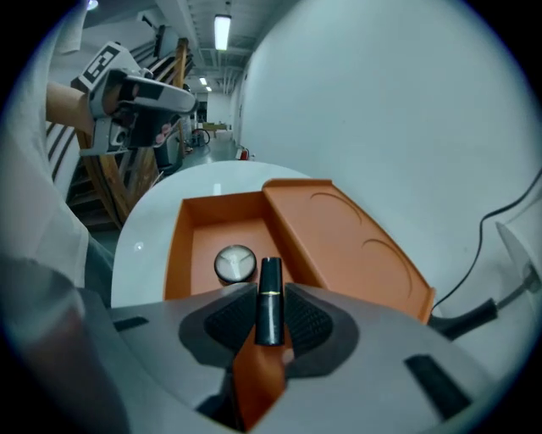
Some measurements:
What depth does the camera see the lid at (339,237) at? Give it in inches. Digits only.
5.2

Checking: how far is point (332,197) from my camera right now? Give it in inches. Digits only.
7.8

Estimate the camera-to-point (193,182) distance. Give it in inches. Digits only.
11.4

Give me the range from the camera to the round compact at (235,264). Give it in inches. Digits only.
5.4

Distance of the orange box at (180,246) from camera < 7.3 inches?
yes

